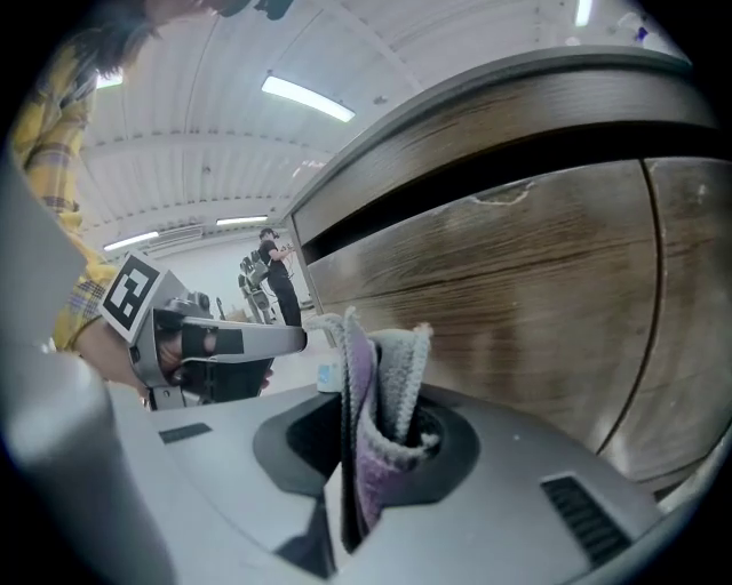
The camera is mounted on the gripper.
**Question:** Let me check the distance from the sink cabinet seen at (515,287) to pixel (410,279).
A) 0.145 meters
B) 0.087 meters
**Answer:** B

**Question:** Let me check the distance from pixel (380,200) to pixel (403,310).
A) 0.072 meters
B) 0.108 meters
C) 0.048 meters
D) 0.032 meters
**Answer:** B

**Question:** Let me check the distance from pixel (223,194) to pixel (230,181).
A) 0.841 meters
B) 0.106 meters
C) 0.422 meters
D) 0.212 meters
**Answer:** C

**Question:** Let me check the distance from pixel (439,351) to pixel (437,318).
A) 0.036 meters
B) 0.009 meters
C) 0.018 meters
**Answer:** A

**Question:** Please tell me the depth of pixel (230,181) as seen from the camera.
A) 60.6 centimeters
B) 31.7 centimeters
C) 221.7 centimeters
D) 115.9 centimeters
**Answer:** C

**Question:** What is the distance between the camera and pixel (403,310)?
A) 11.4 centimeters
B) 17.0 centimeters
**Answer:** B

